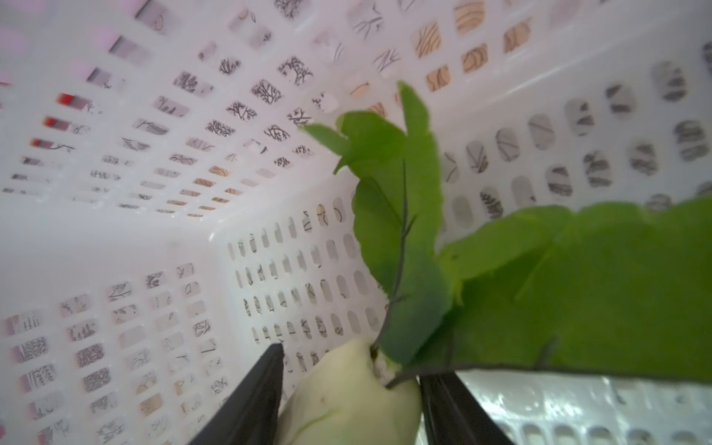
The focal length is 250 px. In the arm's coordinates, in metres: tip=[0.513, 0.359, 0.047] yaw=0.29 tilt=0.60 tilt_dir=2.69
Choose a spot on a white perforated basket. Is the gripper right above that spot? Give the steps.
White perforated basket: at (179, 244)
Where the gripper would land: (349, 358)
Gap right in the image ~ -0.103 m
Gap up in the image ~ 0.032 m
Image right, in the arm's axes = (cos(yaw), sin(yaw)) = (cos(0.29), sin(0.29)) = (0.958, 0.286)
Image up, in the arm's axes = (-sin(yaw), cos(yaw)) = (-0.286, 0.958)
Move = gap right * image right + gap up * image up = -0.103 * (0.958, 0.286) + 0.032 * (-0.286, 0.958) = (-0.108, 0.001) m
Goal = tip + move = (0.513, 0.359) + (-0.108, 0.001) = (0.405, 0.360) m
Length of the move = sqrt((-0.108)**2 + 0.001**2) = 0.108 m
Lined up (within 0.02 m)? 0.108 >= 0.02, so no
